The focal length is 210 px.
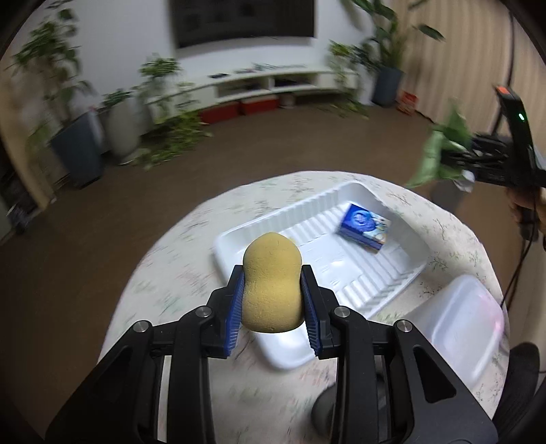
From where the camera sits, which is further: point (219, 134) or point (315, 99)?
point (315, 99)

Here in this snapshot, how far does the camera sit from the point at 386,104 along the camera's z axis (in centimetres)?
202.5

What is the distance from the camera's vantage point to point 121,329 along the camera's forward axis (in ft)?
0.678

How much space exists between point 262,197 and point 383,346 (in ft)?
1.063

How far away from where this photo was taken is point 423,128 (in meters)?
1.752

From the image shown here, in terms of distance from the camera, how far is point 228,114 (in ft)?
5.386

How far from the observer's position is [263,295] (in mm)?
93

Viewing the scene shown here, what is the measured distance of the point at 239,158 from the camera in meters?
1.267

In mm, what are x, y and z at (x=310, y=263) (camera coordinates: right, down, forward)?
(54, 61, 281)

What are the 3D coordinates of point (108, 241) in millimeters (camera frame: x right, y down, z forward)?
(-870, 126, 877)

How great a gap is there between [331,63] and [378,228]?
6.986ft

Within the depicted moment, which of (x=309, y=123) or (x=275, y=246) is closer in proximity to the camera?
(x=275, y=246)

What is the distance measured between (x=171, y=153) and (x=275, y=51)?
135.5cm

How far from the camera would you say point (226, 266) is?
0.251 meters

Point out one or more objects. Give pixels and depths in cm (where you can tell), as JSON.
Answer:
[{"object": "translucent tub", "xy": [457, 318]}, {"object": "white tray", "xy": [369, 270], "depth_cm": 26.8}, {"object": "round floral-clothed table", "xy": [177, 260], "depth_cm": 28.6}]

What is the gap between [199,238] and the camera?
0.311m

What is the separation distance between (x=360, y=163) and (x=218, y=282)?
48.86 inches

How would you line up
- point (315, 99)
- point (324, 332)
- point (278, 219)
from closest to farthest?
point (324, 332), point (278, 219), point (315, 99)
